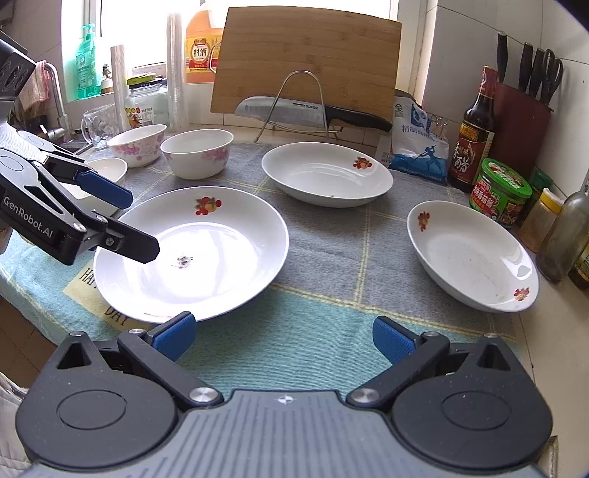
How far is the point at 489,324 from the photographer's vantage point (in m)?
0.21

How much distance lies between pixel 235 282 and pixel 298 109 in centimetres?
37.5

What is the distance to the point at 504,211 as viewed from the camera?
323mm

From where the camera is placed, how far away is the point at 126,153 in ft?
1.21

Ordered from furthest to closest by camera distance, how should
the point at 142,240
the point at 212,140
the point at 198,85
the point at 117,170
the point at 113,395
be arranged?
the point at 198,85 → the point at 212,140 → the point at 117,170 → the point at 142,240 → the point at 113,395

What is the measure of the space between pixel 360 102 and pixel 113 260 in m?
0.47

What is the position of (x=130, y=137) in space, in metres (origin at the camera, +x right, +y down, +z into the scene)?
(-0.292, -0.216, 0.426)

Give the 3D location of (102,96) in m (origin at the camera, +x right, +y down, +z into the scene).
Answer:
(-0.571, -0.487, 0.611)

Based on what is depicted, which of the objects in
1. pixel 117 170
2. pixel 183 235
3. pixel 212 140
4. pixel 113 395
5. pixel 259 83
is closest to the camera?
pixel 113 395

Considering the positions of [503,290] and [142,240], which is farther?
[503,290]

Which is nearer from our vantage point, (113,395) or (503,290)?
(113,395)

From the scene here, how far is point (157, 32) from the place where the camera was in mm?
589

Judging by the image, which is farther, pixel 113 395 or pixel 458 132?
pixel 458 132

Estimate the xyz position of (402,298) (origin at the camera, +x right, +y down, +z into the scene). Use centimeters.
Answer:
(10.9, 4.3, 23.5)

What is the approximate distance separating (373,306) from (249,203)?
163 mm

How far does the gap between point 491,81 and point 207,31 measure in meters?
0.60

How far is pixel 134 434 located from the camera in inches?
1.45

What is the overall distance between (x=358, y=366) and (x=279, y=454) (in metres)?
0.17

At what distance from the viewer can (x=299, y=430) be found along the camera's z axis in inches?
1.73

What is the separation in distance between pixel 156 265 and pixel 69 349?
0.617ft

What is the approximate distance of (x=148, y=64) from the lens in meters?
0.65

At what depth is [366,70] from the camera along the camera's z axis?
41.6cm

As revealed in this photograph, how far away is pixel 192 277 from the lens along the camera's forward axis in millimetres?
234
